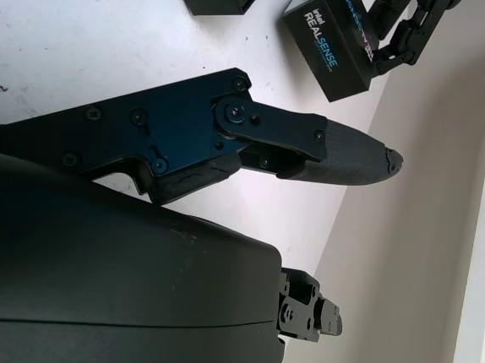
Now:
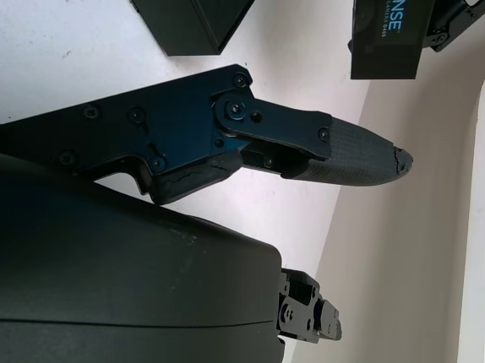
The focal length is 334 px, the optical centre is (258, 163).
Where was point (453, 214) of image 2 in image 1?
[461, 217]
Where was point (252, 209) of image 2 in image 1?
[261, 185]
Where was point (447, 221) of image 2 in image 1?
[455, 224]
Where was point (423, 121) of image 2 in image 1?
[439, 123]
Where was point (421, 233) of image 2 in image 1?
[427, 234]
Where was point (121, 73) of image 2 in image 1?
[148, 25]
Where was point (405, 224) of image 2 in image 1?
[411, 223]
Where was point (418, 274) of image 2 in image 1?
[421, 275]
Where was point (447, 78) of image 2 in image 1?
[467, 81]
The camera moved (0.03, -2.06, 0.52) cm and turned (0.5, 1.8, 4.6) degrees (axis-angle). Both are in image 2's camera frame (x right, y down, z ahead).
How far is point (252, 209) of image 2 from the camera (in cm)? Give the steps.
In image 1: (261, 185)
Lens distortion: small
With the camera's turn undone = (261, 185) rotated by (-0.5, -1.8, -4.6) degrees = (252, 188)
Parallax in y = 188 - 209 = -21 px
Pixels from centre = 188 - 163 = 25 px
Depth = (focal length * move down - pixels from centre * move ahead) / parallax = (334 * (-2.06) - 25 * 0.52) / (-21) = (-688.04 - 13) / (-21) = -701.04 / (-21) = 33.4 cm
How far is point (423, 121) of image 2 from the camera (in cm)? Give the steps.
In image 1: (439, 123)
Lens distortion: small
With the camera's turn undone = (439, 123) rotated by (-0.5, -1.8, -4.6) degrees = (422, 113)
Parallax in y = 113 - 121 = -8 px, too small to triangulate
Depth ≈ 76.6 cm
